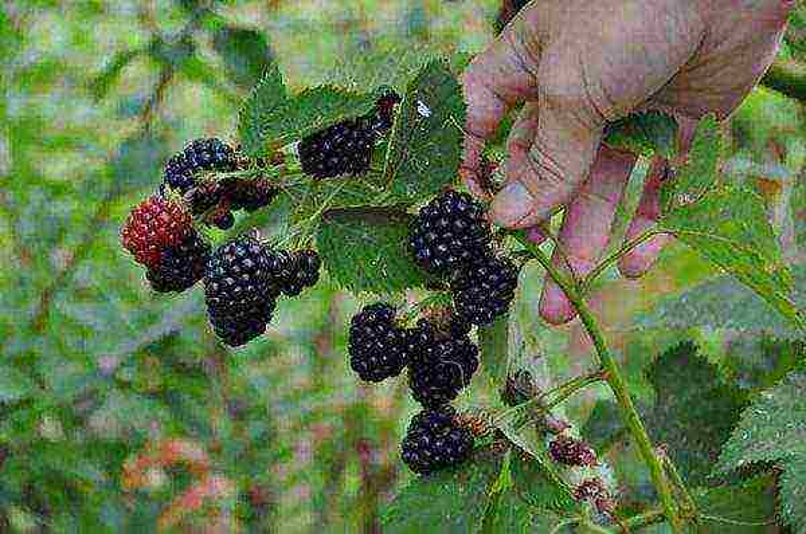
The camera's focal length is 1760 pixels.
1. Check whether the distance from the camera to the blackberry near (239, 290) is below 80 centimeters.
Yes.
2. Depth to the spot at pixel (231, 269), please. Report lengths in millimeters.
~417 millimeters.
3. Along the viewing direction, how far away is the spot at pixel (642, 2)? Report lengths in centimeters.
~45.8 centimeters.
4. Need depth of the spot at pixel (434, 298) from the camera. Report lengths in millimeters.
~451 millimeters.
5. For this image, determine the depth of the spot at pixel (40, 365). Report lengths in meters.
~0.612 meters.
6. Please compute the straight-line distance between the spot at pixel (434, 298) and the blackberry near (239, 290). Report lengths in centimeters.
~5.8 centimeters.
